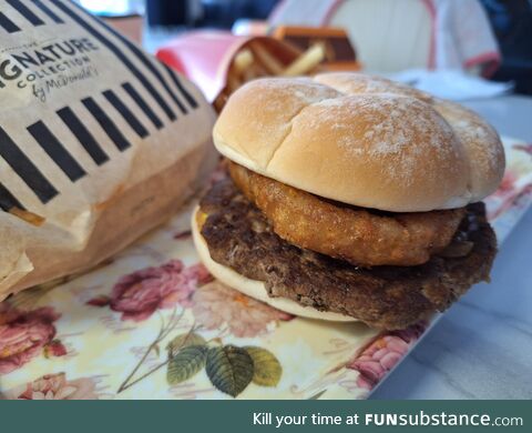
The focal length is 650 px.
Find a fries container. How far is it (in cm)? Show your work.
Position in the image: (217, 57)
Endpoints: (161, 60), (299, 50)
Size in the image = √((299 − 161)² + (60 − 50)²) = 138 px
True size ≈ 9.2 cm
Depth = focal length × true size ÷ size in the image = 650 × 9.2 ÷ 138 = 43.3 cm
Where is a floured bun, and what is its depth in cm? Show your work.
Position in the image: (361, 141)
Endpoints: (220, 117), (503, 165)
Size in the image = √((503 − 220)² + (165 − 117)²) = 287 px
True size ≈ 10.6 cm
Depth = focal length × true size ÷ size in the image = 650 × 10.6 ÷ 287 = 24.0 cm
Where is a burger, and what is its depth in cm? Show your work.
Position in the image: (350, 198)
Endpoints: (211, 189), (483, 209)
Size in the image = √((483 − 211)² + (209 − 189)²) = 273 px
True size ≈ 10.2 cm
Depth = focal length × true size ÷ size in the image = 650 × 10.2 ÷ 273 = 24.3 cm
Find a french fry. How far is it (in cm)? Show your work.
Position in the image: (306, 61)
Endpoints: (283, 76), (324, 48)
Size in the image = √((324 − 283)² + (76 − 48)²) = 50 px
True size ≈ 3.2 cm
Depth = focal length × true size ÷ size in the image = 650 × 3.2 ÷ 50 = 41.6 cm
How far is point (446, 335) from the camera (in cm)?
25.4
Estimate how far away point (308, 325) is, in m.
0.253
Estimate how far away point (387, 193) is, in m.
0.226
